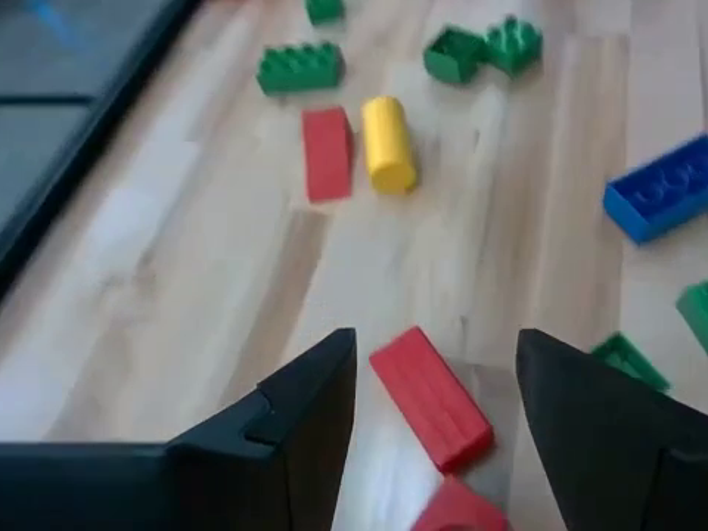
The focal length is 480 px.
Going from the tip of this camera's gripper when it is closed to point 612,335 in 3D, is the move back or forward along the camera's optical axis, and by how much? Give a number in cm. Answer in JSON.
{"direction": "forward", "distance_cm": 10.0}

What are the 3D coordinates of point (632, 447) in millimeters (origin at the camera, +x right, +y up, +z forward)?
(38, -25, 61)

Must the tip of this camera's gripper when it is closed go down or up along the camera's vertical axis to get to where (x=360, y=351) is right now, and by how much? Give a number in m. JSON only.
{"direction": "down", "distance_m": 0.028}

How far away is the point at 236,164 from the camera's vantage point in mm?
369

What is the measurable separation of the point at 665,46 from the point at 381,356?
29.3cm

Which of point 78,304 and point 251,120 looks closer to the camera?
point 78,304

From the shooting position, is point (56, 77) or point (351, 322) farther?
point (56, 77)

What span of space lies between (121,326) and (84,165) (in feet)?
0.548

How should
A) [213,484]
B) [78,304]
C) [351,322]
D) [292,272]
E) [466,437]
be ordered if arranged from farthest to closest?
[78,304]
[292,272]
[351,322]
[466,437]
[213,484]

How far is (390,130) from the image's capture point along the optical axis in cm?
30.4

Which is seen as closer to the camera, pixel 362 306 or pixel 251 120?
pixel 362 306

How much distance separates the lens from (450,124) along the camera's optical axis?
330mm

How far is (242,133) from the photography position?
1.263ft

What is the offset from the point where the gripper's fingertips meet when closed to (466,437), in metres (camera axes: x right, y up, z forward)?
(0.028, -0.053, 0.092)

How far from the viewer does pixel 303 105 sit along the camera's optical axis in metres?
0.383

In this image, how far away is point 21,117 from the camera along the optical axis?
7.308 feet

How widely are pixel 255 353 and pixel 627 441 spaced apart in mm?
243

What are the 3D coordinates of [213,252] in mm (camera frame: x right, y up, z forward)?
(-94, 8, 332)

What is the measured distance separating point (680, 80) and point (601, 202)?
113 mm

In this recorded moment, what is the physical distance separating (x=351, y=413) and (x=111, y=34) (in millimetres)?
2817

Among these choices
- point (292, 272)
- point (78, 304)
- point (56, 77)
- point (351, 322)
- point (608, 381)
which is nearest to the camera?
point (608, 381)

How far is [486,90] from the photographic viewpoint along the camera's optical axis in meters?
0.336

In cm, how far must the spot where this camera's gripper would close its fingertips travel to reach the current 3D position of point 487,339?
15.1

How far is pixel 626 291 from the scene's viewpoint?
0.784ft

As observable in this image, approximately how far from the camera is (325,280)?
0.295 metres

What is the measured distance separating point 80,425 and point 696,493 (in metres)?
0.323

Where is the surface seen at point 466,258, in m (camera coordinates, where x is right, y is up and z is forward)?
(0.066, 0.004, 0.275)
